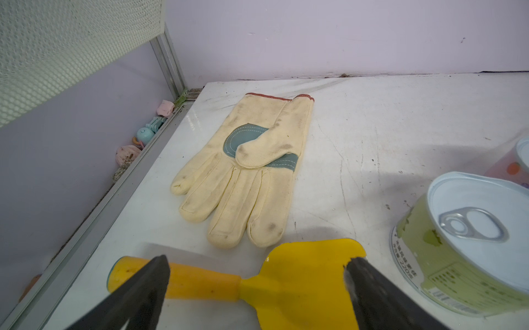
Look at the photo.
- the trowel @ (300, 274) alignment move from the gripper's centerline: 3 cm to the right, 6 cm down
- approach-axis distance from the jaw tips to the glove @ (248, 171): 13 cm
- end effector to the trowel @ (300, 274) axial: 3 cm
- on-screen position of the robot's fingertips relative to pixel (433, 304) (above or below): above
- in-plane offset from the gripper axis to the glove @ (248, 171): 1 cm to the left, 2 cm down
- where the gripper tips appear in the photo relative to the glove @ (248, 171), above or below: below
